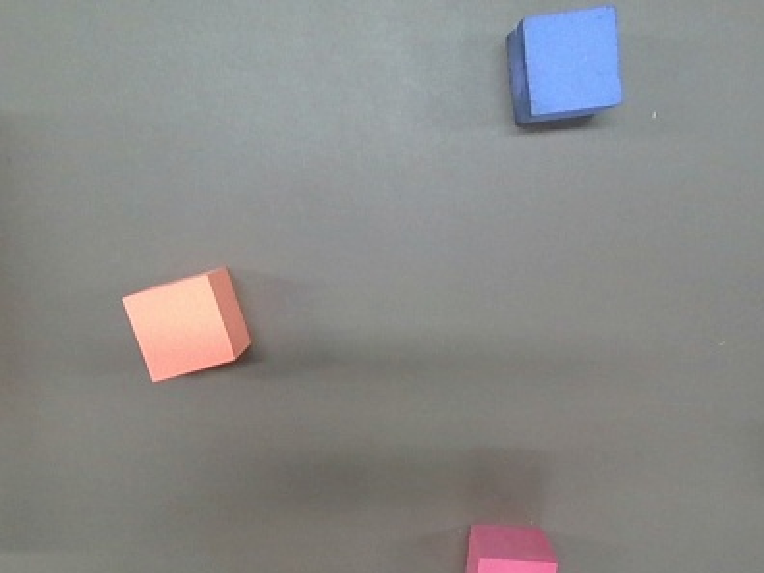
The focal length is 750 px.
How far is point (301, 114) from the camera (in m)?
0.522
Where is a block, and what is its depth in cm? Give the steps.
Location: (190, 323)
Edges: (176, 282), (200, 370)
Apparent span = √((200 - 176)² + (370 - 282)²) = 91 px
Actual span ≈ 6.0 cm
Distance from the camera = focal length · actual span / apparent span = 750 · 6.0 / 91 = 49.5 cm
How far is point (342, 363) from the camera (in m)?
0.567
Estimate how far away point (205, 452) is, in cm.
58.1
